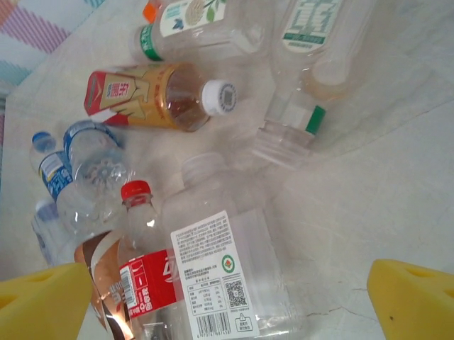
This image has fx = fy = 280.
<question>Tell me which is wider in reality: the white cap at (x=218, y=92) or the red label at (x=149, y=275).</question>
<answer>red label</answer>
<question>The white-labelled bottle at (x=319, y=38) is where the white printed label at (x=221, y=313) has to end up. Which way does it move, left or right?</question>
<answer>right</answer>
<question>The red label at (x=149, y=275) needs to end up where the white printed label at (x=221, y=313) is; how far left/right, up/down and forward/back should it go by the camera's axes? Answer in m. Count right and down and forward as positive.</question>
<answer>[+0.062, +0.011, -0.040]</answer>
<question>To get to the white-labelled bottle at (x=319, y=38), does the white cap at (x=218, y=92) need to travel up or down in the frame?</question>
<answer>up</answer>
<question>Imagine someone sliding the red label at (x=149, y=275) over to the white cap at (x=218, y=92). Right or left, in the image?</question>
<answer>right</answer>
